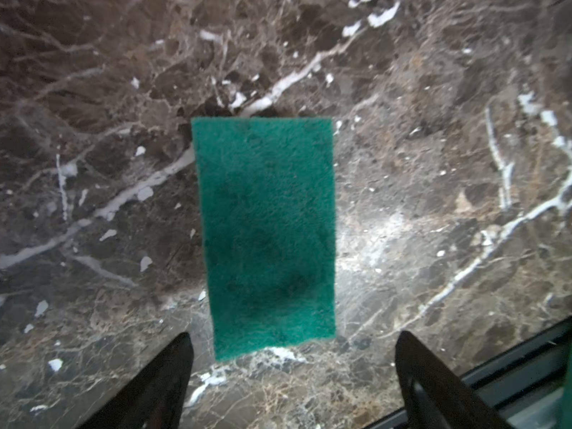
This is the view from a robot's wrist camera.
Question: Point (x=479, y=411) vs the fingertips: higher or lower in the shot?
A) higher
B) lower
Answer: B)

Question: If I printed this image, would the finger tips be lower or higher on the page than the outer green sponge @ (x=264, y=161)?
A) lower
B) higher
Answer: A)

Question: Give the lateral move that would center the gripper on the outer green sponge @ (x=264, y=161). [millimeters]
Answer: left 14 mm

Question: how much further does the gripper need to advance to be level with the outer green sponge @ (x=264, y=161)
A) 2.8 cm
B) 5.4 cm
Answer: B)

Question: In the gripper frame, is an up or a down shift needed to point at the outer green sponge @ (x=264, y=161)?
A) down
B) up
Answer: B)

